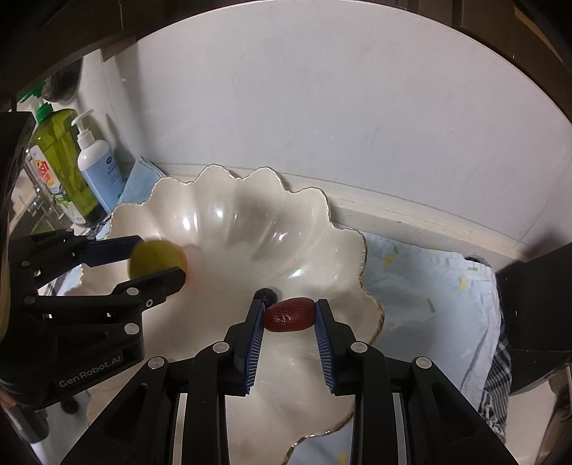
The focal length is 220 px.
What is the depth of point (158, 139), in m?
0.231
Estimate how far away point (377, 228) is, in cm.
23.5
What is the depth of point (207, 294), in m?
0.205
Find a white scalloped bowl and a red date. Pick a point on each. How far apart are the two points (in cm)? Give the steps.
White scalloped bowl: pixel (247, 234), depth ≈ 23.4 cm
Red date: pixel (295, 313), depth ≈ 11.4 cm
Difference across the image ≈ 6.8 cm
Depth difference = 23.4 - 11.4 = 12.0 cm
Distance = √(difference across the image² + depth difference²) = √(6.8² + 12.0²) = 13.8 cm
